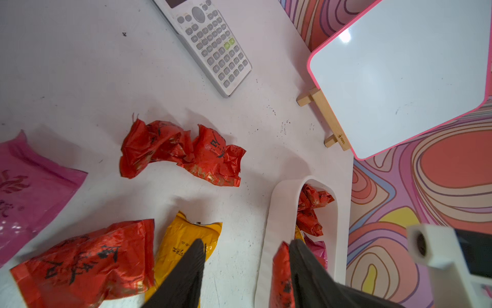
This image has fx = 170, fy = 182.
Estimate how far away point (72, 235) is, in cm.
14.8
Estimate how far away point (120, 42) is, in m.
0.180
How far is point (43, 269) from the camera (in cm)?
12.5
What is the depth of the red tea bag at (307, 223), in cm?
32.2
